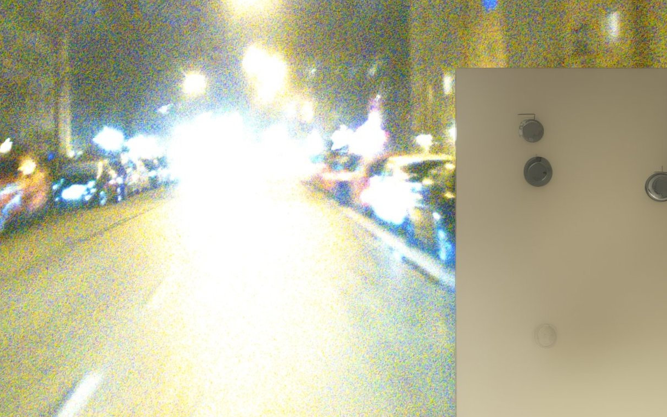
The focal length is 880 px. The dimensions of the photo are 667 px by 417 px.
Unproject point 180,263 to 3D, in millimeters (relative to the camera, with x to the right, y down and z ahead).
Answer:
(-2142, 738, 12357)

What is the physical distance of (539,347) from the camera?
709cm

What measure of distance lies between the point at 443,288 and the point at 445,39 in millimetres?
46212

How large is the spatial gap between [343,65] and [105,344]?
107ft

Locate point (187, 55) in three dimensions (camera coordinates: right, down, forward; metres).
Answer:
(-10.58, -10.51, 63.00)

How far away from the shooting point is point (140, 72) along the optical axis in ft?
211

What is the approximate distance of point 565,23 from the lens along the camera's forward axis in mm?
38207

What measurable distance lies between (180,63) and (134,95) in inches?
167

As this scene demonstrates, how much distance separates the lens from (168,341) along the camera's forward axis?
24.0 feet

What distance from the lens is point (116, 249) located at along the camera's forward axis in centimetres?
1425

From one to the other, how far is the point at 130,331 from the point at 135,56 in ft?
151

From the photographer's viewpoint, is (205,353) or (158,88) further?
(158,88)

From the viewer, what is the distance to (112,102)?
5244 centimetres

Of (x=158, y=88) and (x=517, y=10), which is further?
(x=158, y=88)

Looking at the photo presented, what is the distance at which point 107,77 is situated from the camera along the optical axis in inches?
1632

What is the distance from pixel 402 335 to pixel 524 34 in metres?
32.8

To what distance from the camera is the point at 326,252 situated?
1388 centimetres

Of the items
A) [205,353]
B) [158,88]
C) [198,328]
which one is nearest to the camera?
[205,353]

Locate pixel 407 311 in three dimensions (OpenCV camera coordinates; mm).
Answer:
(721, 959, 8820)

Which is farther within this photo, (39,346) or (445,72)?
(445,72)

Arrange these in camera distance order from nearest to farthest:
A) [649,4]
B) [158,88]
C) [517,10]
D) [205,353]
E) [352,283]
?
[205,353]
[352,283]
[649,4]
[517,10]
[158,88]

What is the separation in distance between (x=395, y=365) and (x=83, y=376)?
7.44 feet

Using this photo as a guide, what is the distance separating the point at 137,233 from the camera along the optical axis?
53.2ft
